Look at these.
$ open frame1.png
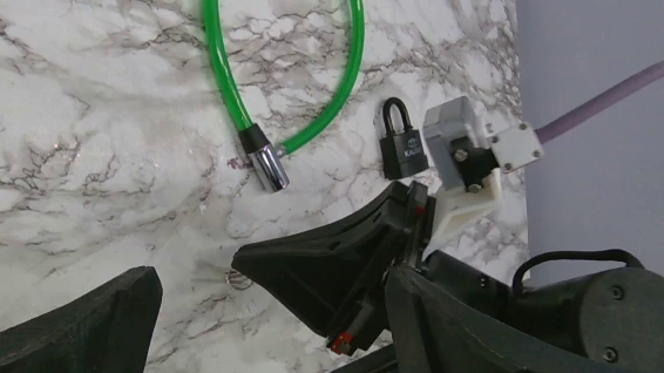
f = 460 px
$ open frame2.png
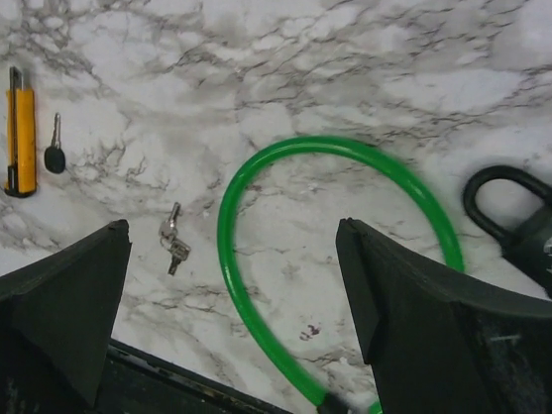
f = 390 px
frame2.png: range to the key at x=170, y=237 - 0.360 metres.
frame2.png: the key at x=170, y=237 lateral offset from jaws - Left: 0.068 metres.
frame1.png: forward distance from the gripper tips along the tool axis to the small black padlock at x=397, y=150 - 0.294 metres.
